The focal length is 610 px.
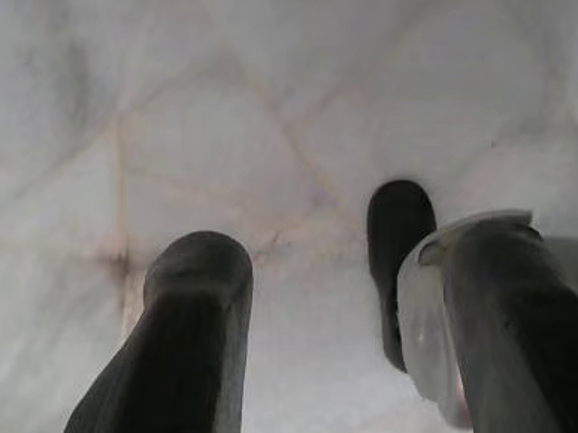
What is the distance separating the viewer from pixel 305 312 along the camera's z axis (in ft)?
1.956

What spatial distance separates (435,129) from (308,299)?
0.207 m

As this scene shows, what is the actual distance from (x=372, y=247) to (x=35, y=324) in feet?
1.134

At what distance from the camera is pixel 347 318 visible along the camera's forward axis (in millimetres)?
594

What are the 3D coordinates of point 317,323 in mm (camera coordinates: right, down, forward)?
(28, 105, 596)

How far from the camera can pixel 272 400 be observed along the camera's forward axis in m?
0.600

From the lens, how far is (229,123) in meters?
0.596

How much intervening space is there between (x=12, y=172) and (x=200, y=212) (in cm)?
19.2

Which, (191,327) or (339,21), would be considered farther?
(339,21)

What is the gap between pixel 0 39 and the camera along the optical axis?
0.606m

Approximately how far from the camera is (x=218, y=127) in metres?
0.597

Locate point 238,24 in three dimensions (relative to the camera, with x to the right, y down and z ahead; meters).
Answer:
(-0.049, -0.186, 0.594)

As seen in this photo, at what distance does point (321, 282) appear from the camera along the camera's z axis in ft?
1.952

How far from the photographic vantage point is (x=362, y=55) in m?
0.589

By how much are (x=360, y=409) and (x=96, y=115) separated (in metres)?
0.390

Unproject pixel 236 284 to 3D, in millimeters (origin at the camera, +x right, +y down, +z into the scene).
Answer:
(-7, 10, 86)

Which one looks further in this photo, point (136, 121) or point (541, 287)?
point (136, 121)

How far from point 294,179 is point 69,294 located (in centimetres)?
25.2

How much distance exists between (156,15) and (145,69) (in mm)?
53

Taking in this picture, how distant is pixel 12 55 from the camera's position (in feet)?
1.987
